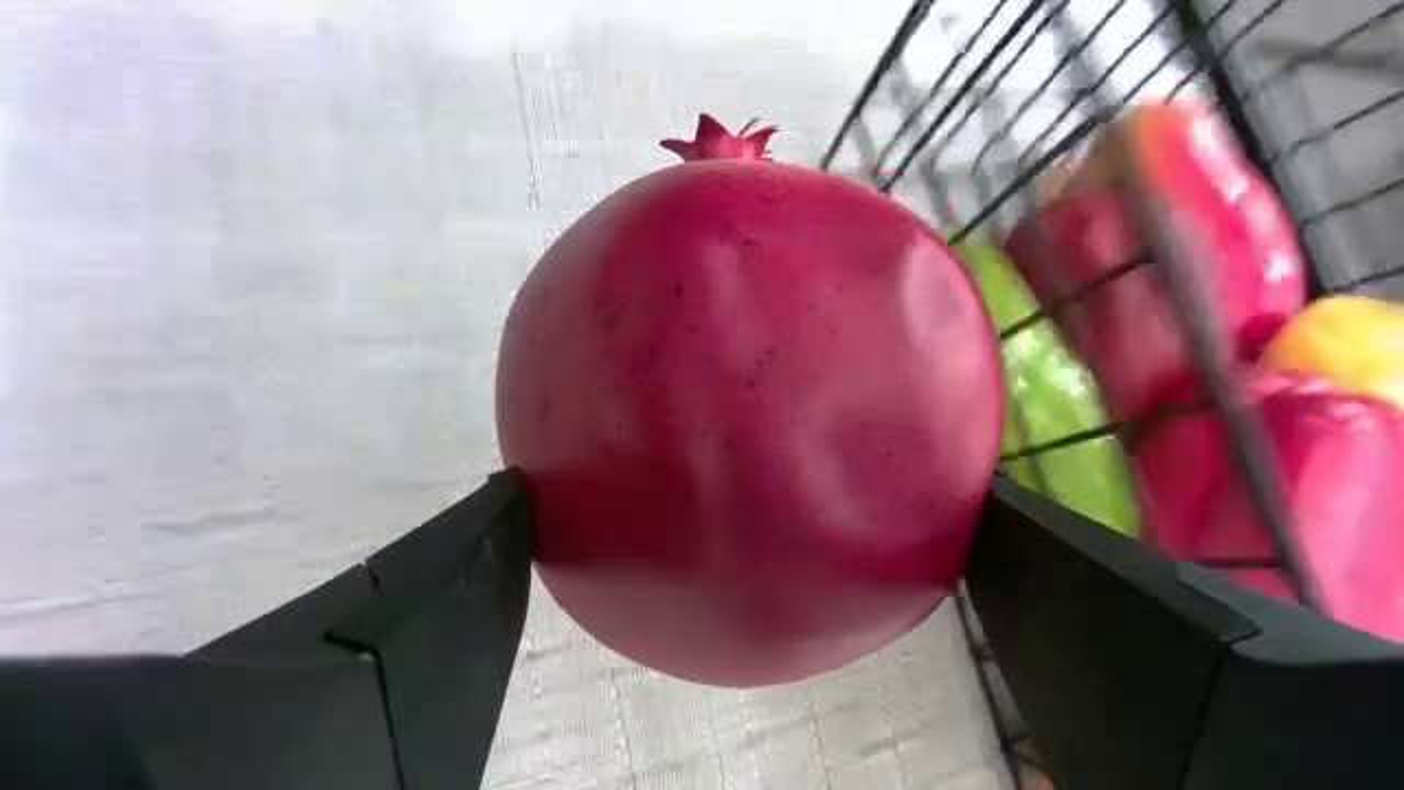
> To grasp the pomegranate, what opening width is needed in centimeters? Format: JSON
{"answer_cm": 6.8}
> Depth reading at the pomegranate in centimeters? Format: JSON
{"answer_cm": 8.1}
